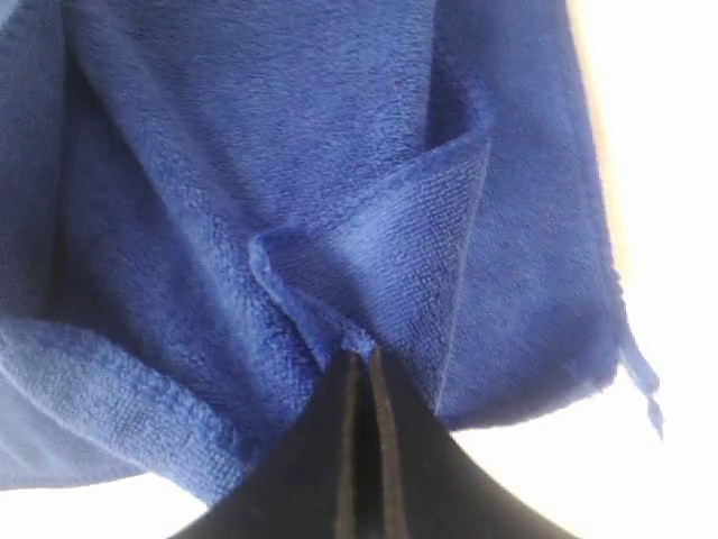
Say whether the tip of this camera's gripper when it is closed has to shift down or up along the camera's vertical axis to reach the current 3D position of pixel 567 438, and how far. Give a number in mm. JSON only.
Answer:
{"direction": "down", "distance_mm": 37}

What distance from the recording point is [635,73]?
163 mm

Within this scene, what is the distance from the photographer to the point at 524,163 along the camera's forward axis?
0.165 metres

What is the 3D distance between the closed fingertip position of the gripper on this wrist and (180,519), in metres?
0.198

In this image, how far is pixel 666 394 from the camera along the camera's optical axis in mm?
184

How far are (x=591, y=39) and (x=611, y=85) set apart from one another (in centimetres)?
1.5

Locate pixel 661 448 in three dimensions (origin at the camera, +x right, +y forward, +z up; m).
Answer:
(0.104, 0.191, -0.070)

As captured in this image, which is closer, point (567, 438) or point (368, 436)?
point (368, 436)

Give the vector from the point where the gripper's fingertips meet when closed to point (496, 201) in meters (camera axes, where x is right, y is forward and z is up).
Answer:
(0.040, 0.047, 0.045)

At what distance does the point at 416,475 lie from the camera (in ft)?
0.236

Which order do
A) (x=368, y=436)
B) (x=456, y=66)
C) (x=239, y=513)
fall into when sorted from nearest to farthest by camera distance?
(x=239, y=513)
(x=368, y=436)
(x=456, y=66)

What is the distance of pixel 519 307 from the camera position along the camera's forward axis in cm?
17.1

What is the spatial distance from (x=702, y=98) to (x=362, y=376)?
0.132 metres

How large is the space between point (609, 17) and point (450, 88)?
0.051 meters

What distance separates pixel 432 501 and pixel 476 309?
0.110 m

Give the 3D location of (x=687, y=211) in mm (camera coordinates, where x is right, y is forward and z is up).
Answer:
(99, 168, 10)

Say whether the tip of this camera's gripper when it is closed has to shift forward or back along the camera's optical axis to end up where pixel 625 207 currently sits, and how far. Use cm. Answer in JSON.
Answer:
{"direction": "forward", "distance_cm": 5.3}

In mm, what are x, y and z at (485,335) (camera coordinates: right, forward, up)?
(40, 173, -28)

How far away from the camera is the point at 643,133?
0.545ft

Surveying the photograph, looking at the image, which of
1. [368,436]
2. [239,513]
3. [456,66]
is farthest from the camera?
[456,66]

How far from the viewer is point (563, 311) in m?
0.172

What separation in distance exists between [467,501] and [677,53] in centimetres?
14.8

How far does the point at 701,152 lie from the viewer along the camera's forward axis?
0.163m

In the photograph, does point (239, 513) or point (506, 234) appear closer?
point (239, 513)

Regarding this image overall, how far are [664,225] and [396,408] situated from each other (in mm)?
123

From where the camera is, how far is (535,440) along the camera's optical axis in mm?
201

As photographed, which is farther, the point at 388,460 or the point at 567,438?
the point at 567,438
